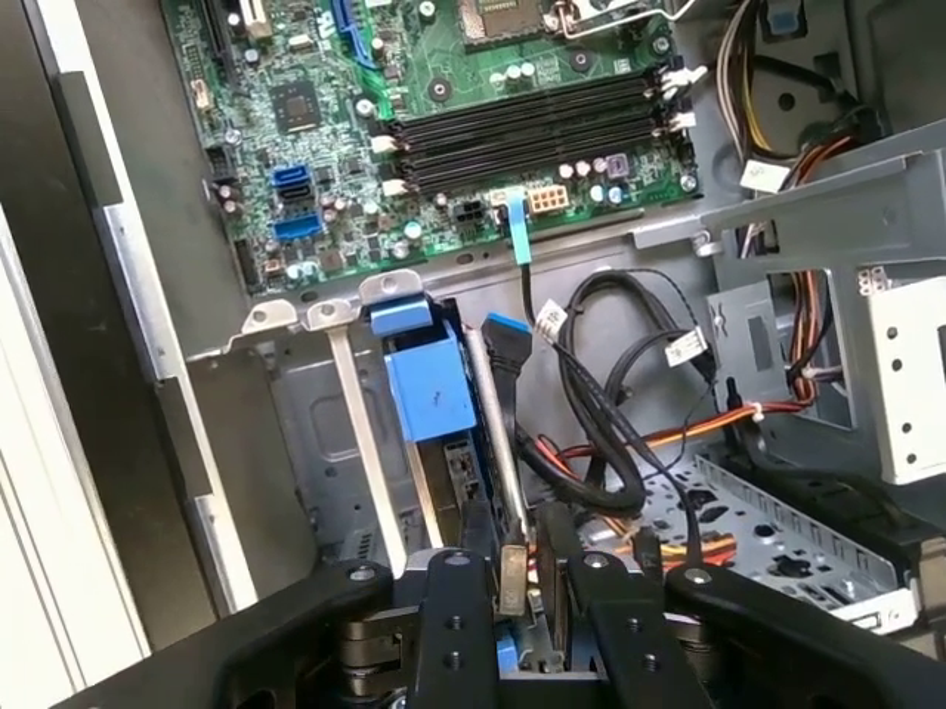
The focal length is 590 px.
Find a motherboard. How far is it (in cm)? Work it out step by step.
Position in the image: (379, 133)
Opposite edges: (204, 150), (668, 72)
Size in the image = √((668 - 204)² + (150 - 72)²) = 471 px
True size ≈ 23.3 cm
Depth = focal length × true size / size in the image = 590 × 23.3 / 471 = 29.2 cm
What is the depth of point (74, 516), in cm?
31.3
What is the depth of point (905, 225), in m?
0.19
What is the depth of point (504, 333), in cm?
26.4
